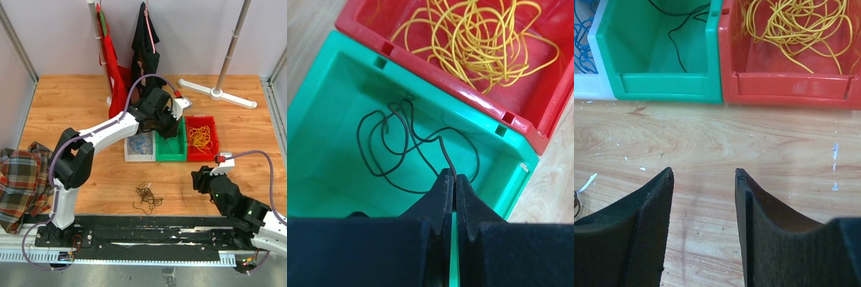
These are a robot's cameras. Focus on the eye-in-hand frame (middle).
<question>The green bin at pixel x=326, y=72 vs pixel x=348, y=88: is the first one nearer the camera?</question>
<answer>yes</answer>
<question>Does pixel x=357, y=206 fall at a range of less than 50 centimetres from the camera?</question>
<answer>yes</answer>
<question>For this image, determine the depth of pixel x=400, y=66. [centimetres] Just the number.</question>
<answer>16.6</answer>
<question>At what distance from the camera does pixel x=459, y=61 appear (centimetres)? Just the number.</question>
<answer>22.1</answer>
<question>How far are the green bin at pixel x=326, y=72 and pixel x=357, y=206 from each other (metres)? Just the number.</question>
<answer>0.115</answer>
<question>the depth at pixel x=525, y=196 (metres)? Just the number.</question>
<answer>0.252</answer>
